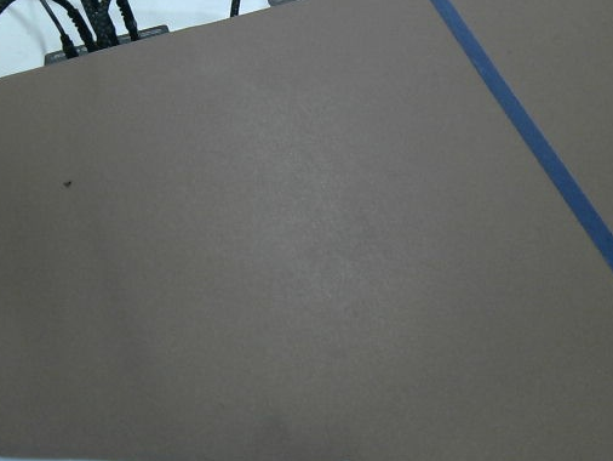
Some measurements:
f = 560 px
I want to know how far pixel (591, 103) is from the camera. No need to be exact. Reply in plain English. The photo places pixel (591, 103) at a depth of 28cm.
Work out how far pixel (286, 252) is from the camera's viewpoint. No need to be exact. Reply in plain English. The range from the camera to pixel (286, 252) is 24cm.
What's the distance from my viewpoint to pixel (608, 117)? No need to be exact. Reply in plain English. From the viewpoint of this photo, pixel (608, 117) is 28cm away.
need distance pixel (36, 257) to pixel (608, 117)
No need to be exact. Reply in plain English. Pixel (608, 117) lies at a distance from pixel (36, 257) of about 28cm.
